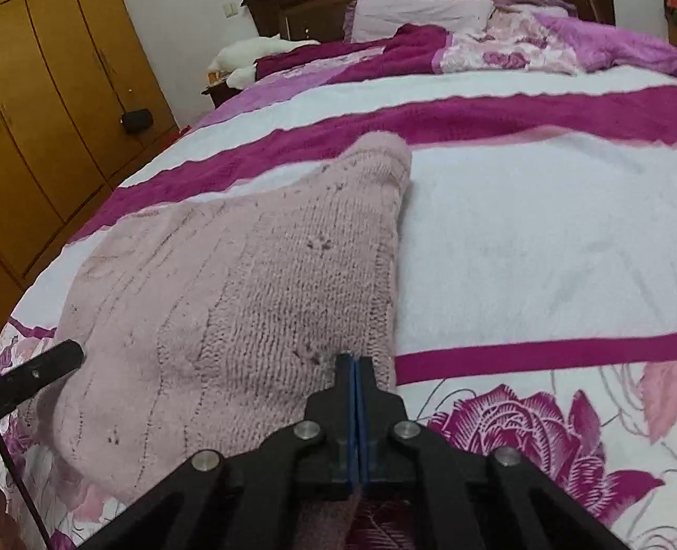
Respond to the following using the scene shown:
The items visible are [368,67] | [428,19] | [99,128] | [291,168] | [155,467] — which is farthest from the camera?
[99,128]

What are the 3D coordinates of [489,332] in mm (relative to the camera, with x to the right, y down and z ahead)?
(66, 25, 129)

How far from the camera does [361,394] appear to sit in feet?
0.304

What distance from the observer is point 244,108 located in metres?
0.787

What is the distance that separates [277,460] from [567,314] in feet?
0.422

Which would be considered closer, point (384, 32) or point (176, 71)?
point (384, 32)

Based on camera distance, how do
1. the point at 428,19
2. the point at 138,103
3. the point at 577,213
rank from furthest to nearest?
the point at 138,103
the point at 428,19
the point at 577,213

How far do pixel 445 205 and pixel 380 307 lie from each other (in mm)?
98

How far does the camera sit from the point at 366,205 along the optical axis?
17.1 cm

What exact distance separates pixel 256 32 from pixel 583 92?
1924 millimetres

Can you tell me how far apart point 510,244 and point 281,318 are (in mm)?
122

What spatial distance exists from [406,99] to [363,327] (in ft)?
1.341

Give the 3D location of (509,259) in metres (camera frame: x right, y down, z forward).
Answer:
(0.087, -0.008, 0.148)

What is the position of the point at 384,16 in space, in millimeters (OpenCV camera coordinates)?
(210, -1238, 1166)

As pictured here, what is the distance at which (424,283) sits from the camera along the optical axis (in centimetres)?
15.8

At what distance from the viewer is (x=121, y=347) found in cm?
14.8

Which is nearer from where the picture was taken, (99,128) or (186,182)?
(186,182)

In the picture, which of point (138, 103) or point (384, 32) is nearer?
point (384, 32)

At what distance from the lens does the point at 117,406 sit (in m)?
0.123

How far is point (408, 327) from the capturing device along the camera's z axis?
14.6cm

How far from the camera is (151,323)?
149 mm

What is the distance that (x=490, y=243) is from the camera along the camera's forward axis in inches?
6.31

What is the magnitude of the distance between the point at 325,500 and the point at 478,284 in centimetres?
12.0
